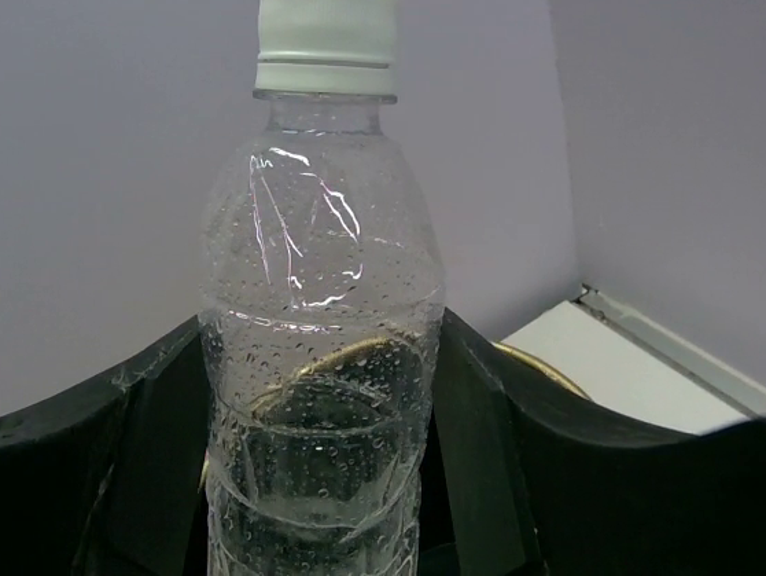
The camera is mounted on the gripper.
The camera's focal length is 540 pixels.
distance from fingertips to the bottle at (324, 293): 0.029 m
